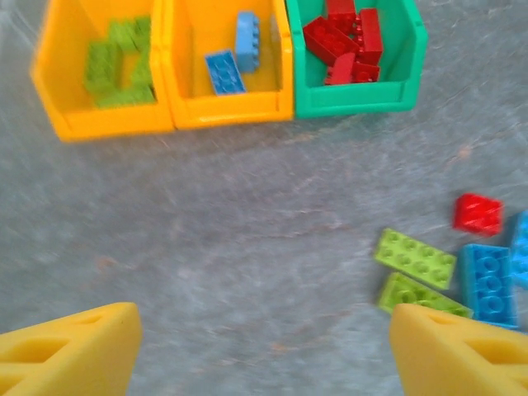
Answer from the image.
> The lime green studded plastic brick at pixel (400, 252) doesn't move. Which way, right or left, does the long light blue lego at pixel (484, 264) need to travel in the image to reach it?
Left.
> Are the parallel jaws to the left of the small light blue lego at pixel (248, 33)?
No.
> Does the long light blue lego at pixel (484, 264) need to move down or up in the image so that it reaches the small light blue lego at pixel (248, 33)?
Up.
> Against the lime green studded plastic brick at pixel (400, 252), is the small light blue lego at pixel (248, 33) down or up in the picture?
Up.
